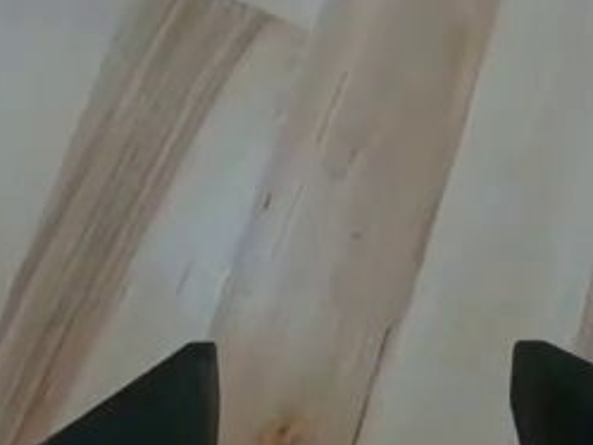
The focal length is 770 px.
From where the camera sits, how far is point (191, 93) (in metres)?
0.183

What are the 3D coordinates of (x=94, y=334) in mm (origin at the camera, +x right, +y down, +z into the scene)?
(-45, 25, 171)

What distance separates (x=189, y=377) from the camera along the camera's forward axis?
9.1 cm

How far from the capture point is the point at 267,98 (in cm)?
18.6

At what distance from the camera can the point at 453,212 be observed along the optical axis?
0.625ft

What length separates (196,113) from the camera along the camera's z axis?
0.183m

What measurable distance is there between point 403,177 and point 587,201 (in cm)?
4.9

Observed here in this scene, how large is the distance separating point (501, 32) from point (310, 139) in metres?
0.059

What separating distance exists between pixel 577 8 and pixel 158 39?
11.0 cm

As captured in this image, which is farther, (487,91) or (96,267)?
(487,91)

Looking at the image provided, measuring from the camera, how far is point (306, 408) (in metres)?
0.177

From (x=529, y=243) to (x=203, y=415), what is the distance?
0.124 m

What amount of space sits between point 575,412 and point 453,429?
0.334 ft

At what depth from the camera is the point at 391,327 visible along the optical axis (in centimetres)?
18.4

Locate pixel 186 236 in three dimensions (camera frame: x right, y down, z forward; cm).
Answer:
(-2.5, 0.3, 17.8)

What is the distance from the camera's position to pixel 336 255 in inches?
7.23

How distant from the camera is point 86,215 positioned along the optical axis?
0.175 metres

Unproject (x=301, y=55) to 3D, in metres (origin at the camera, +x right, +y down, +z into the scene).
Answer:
(0.001, -0.041, 0.189)

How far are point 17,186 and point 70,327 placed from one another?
3.4 centimetres

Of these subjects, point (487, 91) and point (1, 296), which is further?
point (487, 91)

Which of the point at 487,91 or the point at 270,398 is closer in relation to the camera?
the point at 270,398
